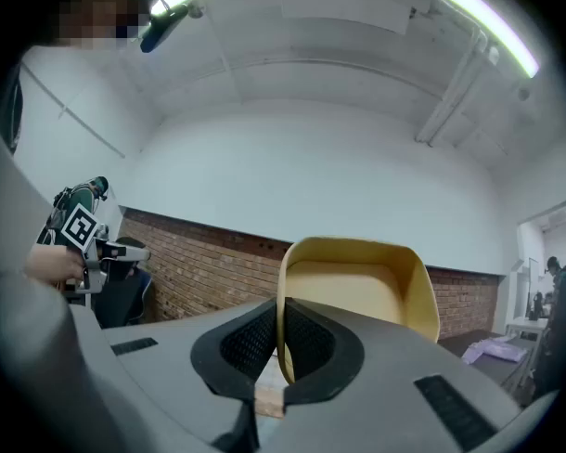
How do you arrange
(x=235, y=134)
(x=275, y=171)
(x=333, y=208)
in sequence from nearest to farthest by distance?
1. (x=333, y=208)
2. (x=275, y=171)
3. (x=235, y=134)

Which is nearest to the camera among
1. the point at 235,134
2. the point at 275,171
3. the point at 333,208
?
the point at 333,208

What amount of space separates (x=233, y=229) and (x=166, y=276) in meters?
0.918

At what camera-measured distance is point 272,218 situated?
1011 mm

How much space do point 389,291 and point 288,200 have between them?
0.945 meters

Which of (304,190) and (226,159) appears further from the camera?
(226,159)

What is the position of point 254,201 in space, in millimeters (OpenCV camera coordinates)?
(-219, -190, 1063)

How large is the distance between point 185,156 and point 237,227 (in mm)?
1172

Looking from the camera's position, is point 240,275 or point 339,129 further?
point 339,129

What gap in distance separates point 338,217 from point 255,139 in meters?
1.090

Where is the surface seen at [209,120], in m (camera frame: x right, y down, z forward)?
(-0.982, -1.406, 1.481)

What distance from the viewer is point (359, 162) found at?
3.541 feet

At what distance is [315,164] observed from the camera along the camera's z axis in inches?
43.74

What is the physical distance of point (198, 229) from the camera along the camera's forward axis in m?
1.217

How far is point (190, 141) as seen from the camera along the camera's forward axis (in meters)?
1.395

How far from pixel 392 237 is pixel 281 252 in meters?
0.858

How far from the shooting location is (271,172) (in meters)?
1.128

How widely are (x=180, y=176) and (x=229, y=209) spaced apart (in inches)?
30.51

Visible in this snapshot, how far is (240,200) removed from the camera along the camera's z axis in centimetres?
108.1

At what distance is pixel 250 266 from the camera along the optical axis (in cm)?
106.9

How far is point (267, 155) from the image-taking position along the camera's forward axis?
46.72 inches

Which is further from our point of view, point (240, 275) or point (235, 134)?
point (235, 134)

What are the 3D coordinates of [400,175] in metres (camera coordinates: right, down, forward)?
(1.060, -0.461, 1.005)
